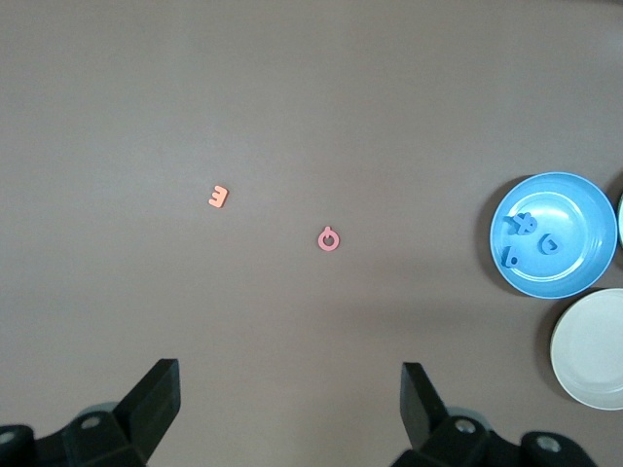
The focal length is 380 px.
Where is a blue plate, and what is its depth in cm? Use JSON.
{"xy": [552, 240], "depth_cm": 60.0}
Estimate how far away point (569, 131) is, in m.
0.60
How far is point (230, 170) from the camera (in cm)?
60.1
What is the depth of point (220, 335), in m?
0.62
